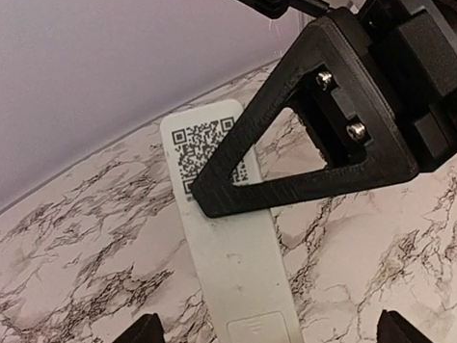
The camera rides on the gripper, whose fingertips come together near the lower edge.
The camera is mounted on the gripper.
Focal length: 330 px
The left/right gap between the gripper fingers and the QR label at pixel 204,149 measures 2.5 cm to the left.
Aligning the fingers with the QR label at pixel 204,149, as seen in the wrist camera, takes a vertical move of 4.1 cm up.
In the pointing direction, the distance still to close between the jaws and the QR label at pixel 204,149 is 5.1 cm.
